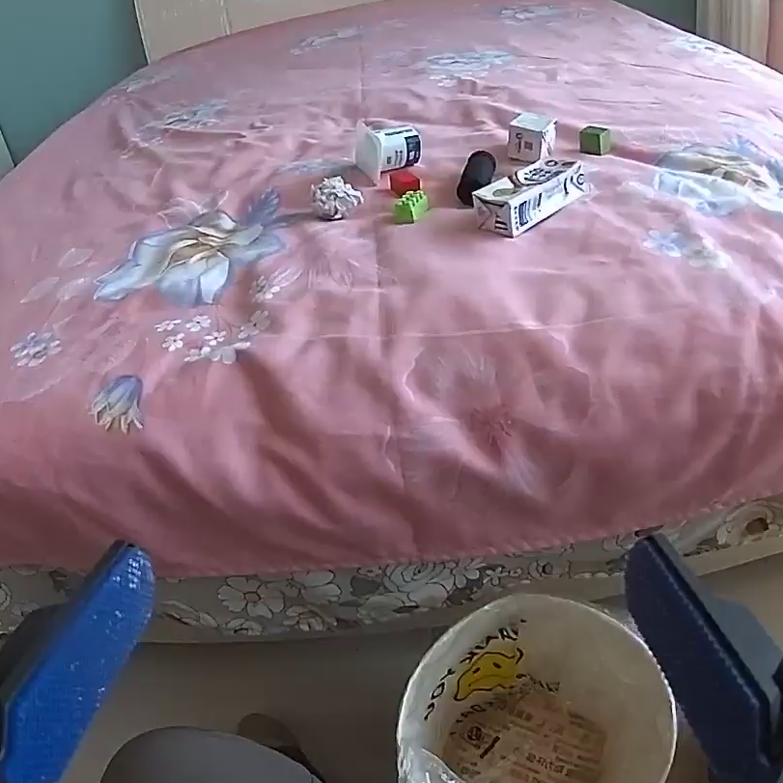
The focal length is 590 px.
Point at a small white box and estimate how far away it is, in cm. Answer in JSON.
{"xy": [531, 135], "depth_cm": 64.5}
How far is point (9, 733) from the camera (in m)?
0.06
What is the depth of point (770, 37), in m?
1.63
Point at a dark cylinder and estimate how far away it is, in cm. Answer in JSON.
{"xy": [477, 178], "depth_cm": 60.1}
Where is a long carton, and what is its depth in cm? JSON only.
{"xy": [528, 200], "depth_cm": 52.9}
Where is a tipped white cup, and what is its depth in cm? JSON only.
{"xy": [387, 149], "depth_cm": 65.2}
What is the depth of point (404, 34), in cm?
146.7
